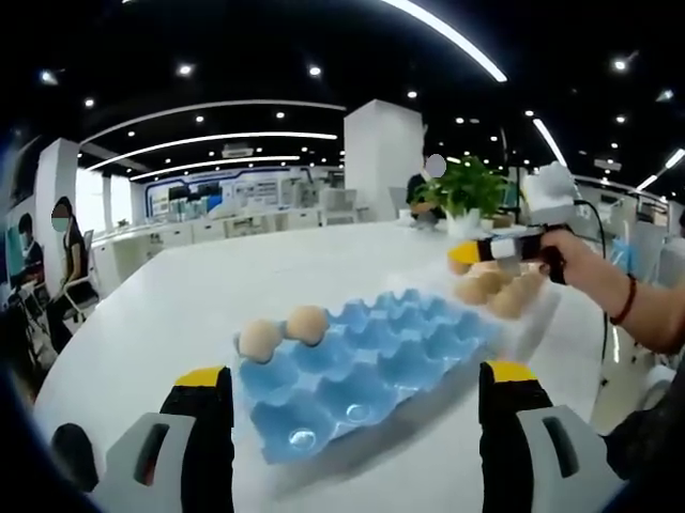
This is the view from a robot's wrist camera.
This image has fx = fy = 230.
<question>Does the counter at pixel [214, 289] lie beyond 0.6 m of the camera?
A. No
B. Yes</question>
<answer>A. No</answer>
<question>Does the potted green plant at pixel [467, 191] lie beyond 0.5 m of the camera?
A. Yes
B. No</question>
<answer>A. Yes</answer>
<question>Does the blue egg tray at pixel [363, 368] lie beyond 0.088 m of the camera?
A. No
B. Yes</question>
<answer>B. Yes</answer>
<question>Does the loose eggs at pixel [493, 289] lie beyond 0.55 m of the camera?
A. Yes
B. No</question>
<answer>B. No</answer>
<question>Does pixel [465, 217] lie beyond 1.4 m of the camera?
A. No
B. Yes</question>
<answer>A. No</answer>
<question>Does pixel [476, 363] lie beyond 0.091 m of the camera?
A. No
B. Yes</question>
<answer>B. Yes</answer>
